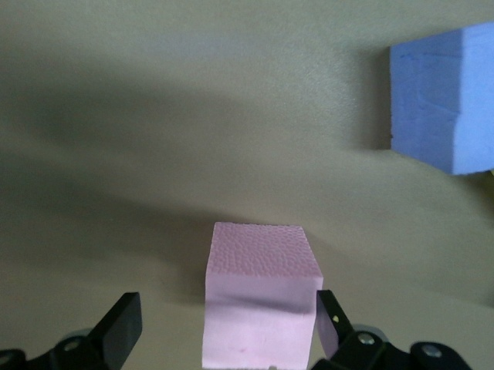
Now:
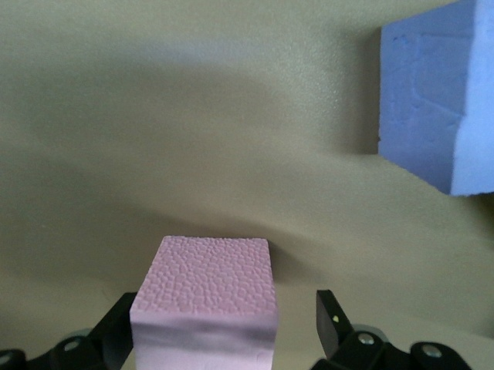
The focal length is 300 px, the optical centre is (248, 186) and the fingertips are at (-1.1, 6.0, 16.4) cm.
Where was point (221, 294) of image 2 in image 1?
[274, 264]
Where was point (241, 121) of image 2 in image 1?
[278, 126]
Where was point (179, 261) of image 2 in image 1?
[234, 240]
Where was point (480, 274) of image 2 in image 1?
[483, 250]
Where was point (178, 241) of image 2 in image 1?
[228, 226]
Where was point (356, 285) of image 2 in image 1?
[377, 263]
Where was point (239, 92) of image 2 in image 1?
[276, 102]
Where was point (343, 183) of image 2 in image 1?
[362, 174]
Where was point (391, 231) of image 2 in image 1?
[405, 215]
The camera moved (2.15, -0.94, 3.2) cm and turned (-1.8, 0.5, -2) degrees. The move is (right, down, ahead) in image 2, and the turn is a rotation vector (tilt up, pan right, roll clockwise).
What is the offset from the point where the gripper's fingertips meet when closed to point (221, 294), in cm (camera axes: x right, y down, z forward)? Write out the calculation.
In image 1: (274, 264)
Lens distortion: small
Without the rotation = (274, 264) rotated by (1.8, -0.5, 2) degrees = (269, 255)
Shift in x = 269 - 221 = 48 px
Pixels from centre = 269 - 248 = 21 px
Depth = (focal length * move right - pixels from centre * move ahead) / shift = (300 * 2.15 - 21 * 3.2) / 48 = (645 - 67.2) / 48 = 577.8 / 48 = 12.0 cm
Right of the camera = (x - centre x) * depth / focal length = (221 - 248) * 12.0 / 300 = -1.1 cm
Down from the camera = (y - centre y) * depth / focal length = (294 - 186) * 12.0 / 300 = 4.3 cm
Offset = (right, down, depth) - fingertips = (-1.1, 4.3, 12.0) - (-1.1, 6.0, 16.4) = (0.0, -1.7, -4.4) cm
Between the fingers? no
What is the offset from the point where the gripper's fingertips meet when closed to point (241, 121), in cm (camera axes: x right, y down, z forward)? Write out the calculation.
In image 1: (278, 126)
Lens distortion: small
Without the rotation = (278, 126) rotated by (1.8, -0.5, 2) degrees = (278, 117)
Shift in x = 278 - 241 = 37 px
Pixels from centre = 278 - 248 = 30 px
Depth = (focal length * move right - pixels from centre * move ahead) / shift = (300 * 2.15 - 30 * 3.2) / 37 = (645 - 96) / 37 = 549 / 37 = 14.8 cm
Right of the camera = (x - centre x) * depth / focal length = (241 - 248) * 14.8 / 300 = -0.3 cm
Down from the camera = (y - centre y) * depth / focal length = (121 - 186) * 14.8 / 300 = -3.2 cm
Offset = (right, down, depth) - fingertips = (-0.3, -3.2, 14.8) - (-1.1, 6.0, 16.4) = (0.8, -9.2, -1.6) cm
Between the fingers? no
